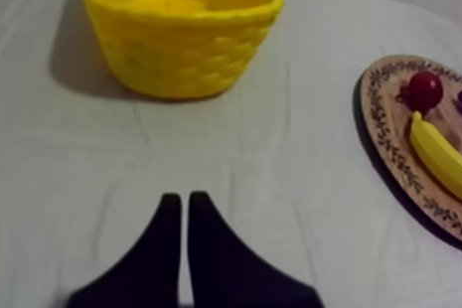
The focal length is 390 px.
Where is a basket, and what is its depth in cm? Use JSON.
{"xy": [180, 43], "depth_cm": 32.2}
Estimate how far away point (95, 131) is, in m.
0.363
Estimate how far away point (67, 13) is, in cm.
49.4
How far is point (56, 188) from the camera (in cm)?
31.5
